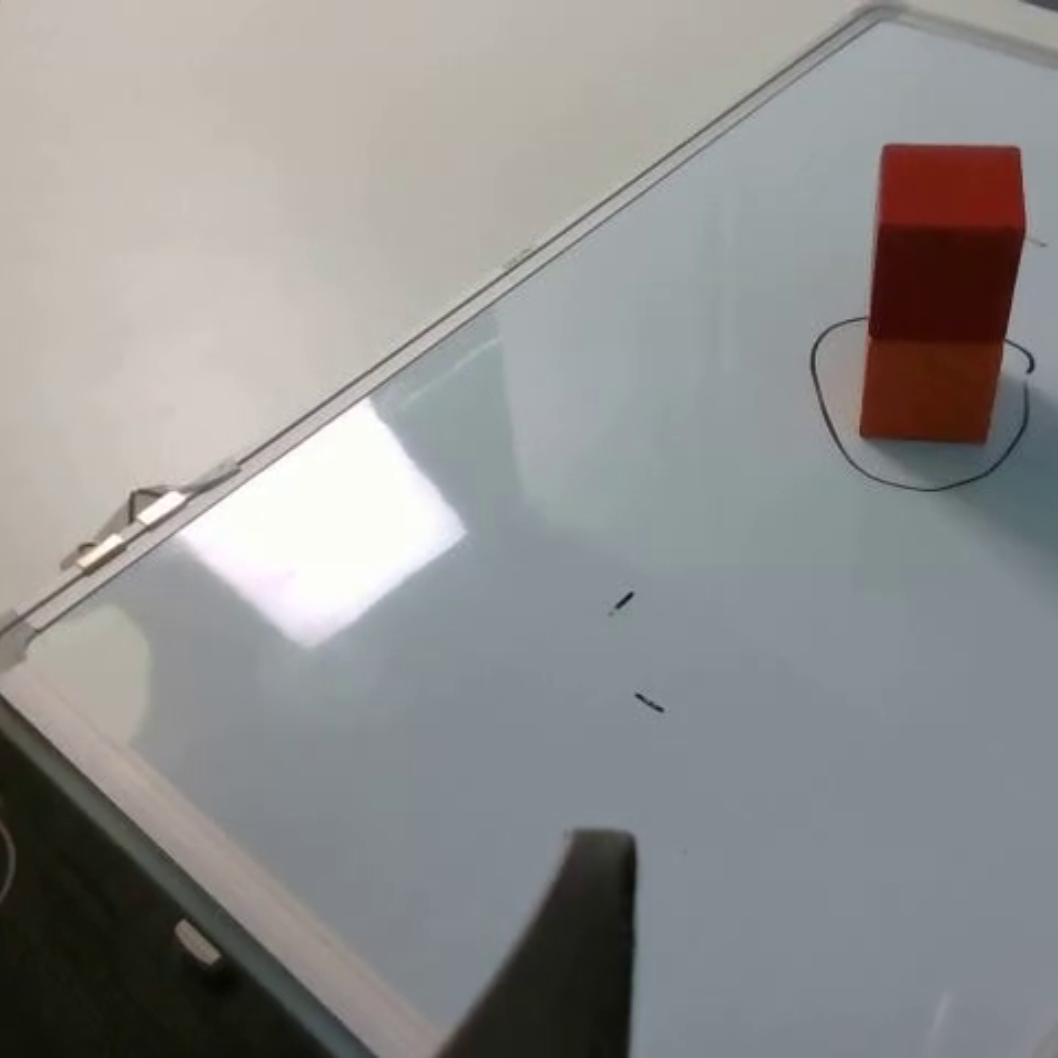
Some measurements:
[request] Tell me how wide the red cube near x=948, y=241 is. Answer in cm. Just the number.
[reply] 4.8
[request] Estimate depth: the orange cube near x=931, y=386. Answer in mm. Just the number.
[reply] 508
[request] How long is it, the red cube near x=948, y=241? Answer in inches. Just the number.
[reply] 2.7
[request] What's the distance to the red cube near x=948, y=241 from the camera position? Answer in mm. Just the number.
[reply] 461
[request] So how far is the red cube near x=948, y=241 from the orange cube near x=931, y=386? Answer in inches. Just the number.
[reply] 2.5
